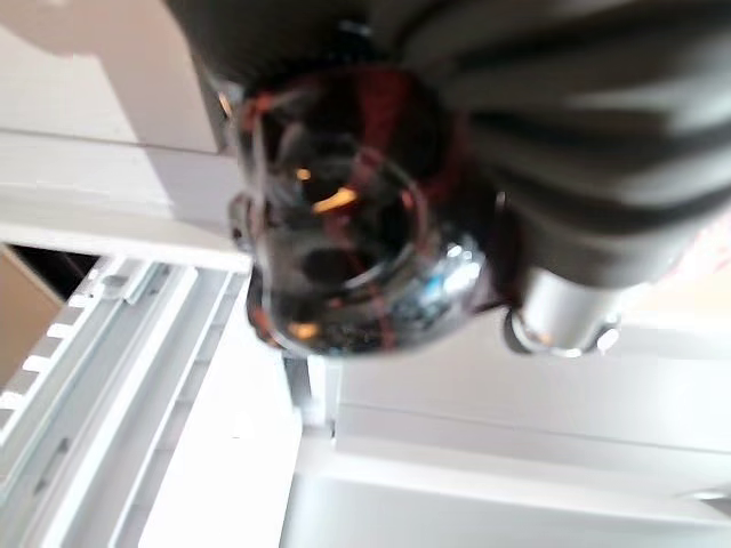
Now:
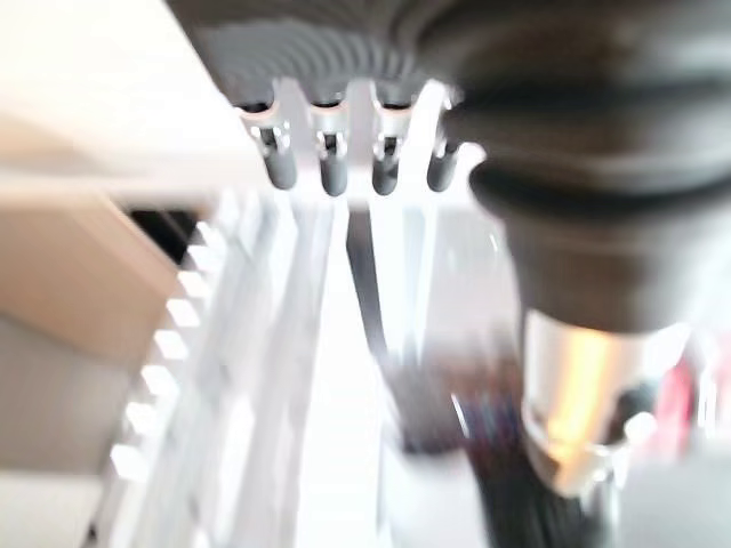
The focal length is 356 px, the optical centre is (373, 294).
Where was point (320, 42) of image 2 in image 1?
moved
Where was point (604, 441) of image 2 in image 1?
on the gripper
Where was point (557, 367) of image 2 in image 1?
on the gripper
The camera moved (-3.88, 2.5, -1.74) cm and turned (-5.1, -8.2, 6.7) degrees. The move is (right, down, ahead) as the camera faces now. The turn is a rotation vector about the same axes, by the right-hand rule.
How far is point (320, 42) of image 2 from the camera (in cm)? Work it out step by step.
Match in image 1: it moved, so can't triangulate
Estimated depth ≈ 6.7 cm
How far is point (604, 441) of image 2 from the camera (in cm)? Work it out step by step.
Match in image 1: it moves with the camera, so can't triangulate
Estimated depth ≈ 10.1 cm
